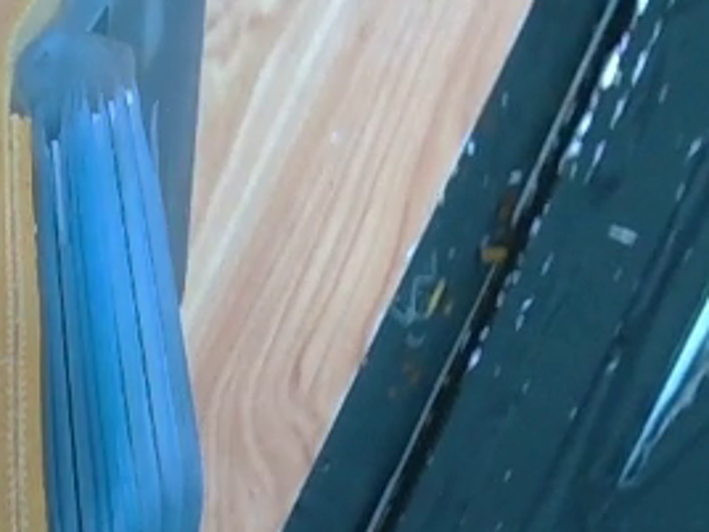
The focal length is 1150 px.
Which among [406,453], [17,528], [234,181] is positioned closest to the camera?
[17,528]

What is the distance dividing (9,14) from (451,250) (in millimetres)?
153

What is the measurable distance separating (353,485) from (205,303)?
7.8 cm

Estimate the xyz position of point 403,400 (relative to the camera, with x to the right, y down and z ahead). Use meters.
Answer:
(0.015, 0.044, 0.375)

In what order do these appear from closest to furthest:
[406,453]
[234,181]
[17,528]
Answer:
[17,528] < [234,181] < [406,453]

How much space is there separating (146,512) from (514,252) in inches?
11.41

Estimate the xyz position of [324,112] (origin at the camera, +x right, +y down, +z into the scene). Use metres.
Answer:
(-0.011, -0.046, 0.361)

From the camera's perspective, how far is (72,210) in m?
0.103

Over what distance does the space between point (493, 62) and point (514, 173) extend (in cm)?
3.4

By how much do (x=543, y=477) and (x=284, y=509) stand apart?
0.279ft

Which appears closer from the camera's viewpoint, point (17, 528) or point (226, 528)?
point (17, 528)

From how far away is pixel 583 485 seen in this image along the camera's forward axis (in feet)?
1.268

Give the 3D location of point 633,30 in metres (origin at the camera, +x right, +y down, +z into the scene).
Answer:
(0.082, -0.070, 0.385)

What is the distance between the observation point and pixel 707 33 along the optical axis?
1.280ft

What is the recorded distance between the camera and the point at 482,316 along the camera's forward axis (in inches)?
14.91

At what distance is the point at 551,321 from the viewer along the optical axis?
15.09 inches

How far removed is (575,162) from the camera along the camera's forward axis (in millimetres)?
383

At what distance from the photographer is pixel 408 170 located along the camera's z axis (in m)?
0.368

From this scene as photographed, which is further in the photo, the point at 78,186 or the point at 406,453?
the point at 406,453

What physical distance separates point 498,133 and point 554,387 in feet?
0.270

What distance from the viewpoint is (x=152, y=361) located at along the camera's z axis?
0.339 ft

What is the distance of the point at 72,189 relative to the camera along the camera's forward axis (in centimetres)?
10.4
